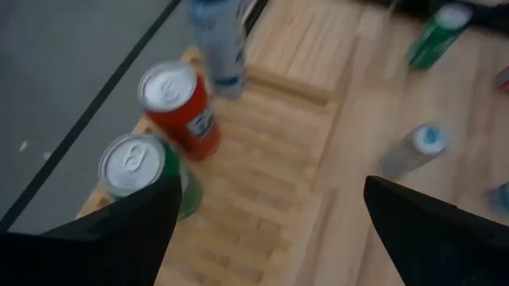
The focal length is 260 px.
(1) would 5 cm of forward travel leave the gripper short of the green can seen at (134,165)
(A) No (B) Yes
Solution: (B)
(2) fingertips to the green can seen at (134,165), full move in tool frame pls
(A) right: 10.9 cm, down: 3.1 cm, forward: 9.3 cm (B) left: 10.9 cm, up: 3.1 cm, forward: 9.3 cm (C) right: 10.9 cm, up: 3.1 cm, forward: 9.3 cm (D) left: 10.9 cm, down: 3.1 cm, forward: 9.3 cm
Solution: (D)
